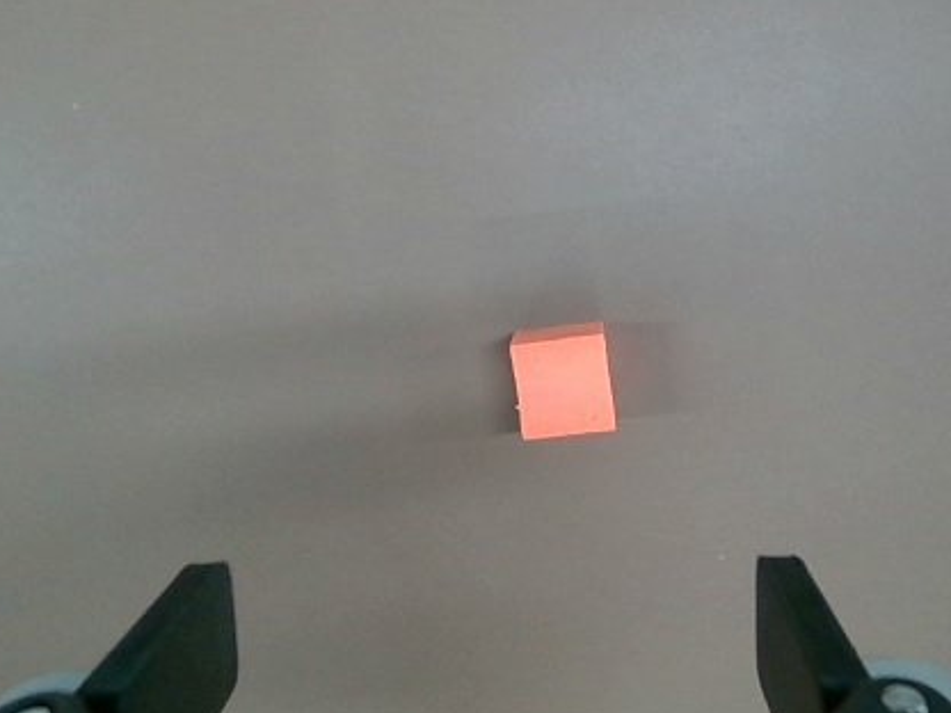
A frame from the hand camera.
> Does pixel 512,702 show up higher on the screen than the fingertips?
No.
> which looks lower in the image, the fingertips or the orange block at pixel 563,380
The fingertips.
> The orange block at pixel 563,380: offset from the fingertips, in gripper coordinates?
Right 0.8 in, then down 2.5 in, then forward 15.0 in.
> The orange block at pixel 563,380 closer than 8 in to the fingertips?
No.
